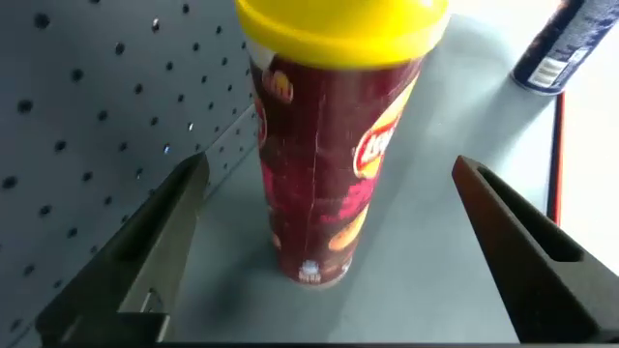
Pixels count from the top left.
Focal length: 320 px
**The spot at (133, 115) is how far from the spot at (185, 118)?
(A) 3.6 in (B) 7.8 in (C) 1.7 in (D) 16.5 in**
(C)

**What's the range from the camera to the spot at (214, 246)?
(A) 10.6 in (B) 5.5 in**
(A)

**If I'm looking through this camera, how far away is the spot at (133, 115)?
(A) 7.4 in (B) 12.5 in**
(A)

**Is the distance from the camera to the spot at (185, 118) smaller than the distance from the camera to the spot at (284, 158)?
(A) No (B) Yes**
(A)

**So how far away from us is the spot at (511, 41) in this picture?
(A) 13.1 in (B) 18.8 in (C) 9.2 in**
(B)

